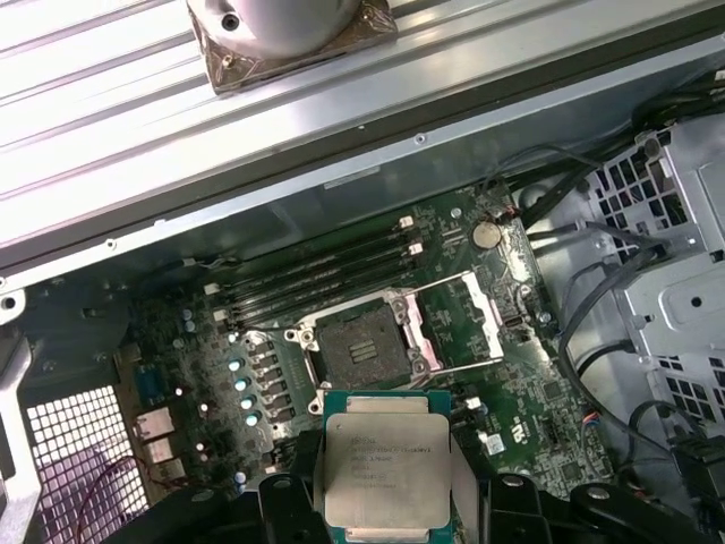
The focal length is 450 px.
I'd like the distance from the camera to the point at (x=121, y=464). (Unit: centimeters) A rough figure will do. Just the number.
28

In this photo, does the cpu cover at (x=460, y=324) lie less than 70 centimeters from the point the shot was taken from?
Yep

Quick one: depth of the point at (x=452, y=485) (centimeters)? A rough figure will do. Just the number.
15

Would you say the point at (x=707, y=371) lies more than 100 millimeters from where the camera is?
Yep

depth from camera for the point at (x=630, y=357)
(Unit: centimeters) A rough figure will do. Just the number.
34

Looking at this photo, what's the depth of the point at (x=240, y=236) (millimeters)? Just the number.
283

